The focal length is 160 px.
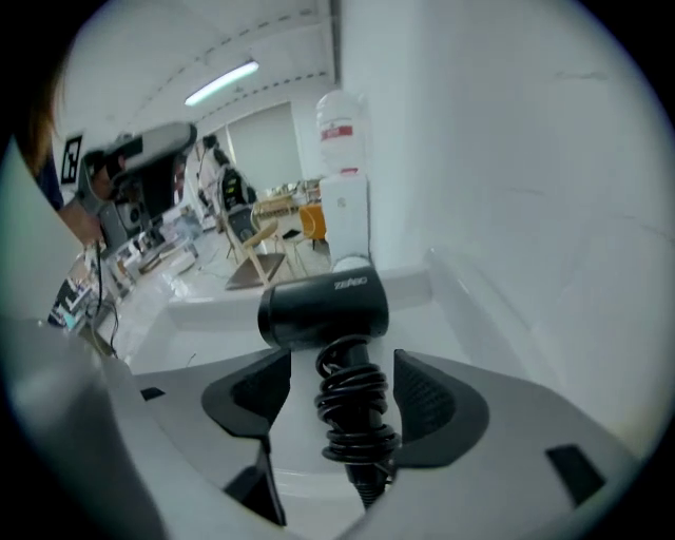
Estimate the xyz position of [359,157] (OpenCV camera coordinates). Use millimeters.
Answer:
(137, -739, 913)

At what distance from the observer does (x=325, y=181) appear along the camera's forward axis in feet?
3.275

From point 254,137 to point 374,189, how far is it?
17.570ft

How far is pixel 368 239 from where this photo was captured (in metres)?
1.236

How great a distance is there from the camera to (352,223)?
1.154m

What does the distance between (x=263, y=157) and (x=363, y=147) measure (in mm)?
4948

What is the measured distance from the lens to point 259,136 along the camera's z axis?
3708 millimetres

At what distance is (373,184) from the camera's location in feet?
2.869

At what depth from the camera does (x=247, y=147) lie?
3874 millimetres

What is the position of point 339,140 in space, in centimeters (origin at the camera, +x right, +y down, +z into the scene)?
(0.5, -81.1, 83.5)

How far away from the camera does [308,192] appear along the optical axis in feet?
15.718

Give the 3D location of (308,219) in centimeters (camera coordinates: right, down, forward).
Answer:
(-35.4, -60.1, 183.0)

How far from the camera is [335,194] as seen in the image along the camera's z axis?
1.028m

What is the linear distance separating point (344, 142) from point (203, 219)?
605.2 centimetres

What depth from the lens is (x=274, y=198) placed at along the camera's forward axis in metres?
4.595
